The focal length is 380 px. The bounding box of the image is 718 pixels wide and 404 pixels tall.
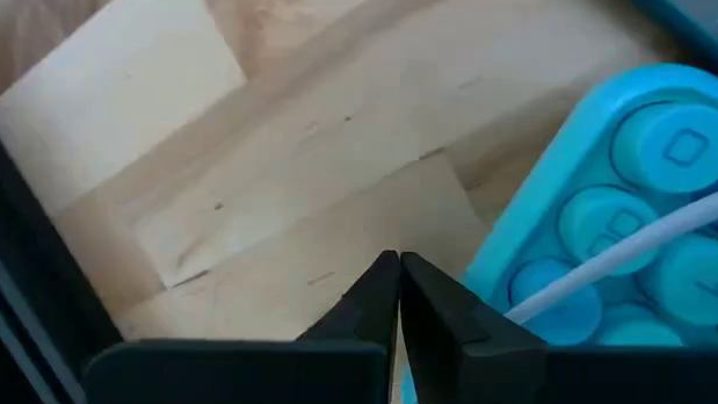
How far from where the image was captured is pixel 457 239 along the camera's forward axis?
0.101m

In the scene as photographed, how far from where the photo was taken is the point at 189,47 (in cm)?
10.5

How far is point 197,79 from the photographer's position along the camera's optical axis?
107 mm

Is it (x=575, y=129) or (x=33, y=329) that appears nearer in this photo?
(x=575, y=129)

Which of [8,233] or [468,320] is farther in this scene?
[8,233]

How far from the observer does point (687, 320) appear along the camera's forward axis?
0.077 m

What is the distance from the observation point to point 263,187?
0.363 ft

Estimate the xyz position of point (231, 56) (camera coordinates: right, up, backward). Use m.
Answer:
(-0.035, 0.040, -0.103)

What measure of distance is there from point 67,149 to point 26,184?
24 mm

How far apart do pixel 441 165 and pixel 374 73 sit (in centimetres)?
2.9

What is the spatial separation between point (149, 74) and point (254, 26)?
37mm

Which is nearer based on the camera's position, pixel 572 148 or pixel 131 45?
pixel 572 148

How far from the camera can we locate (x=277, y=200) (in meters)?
0.111

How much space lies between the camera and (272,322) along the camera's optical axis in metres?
0.122

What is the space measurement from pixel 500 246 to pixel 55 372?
15.1cm

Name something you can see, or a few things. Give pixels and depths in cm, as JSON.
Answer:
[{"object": "tabletop", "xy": [282, 225], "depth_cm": 11.2}]

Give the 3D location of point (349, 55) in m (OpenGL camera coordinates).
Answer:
(-0.002, 0.037, -0.096)

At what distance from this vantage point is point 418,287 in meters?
0.082
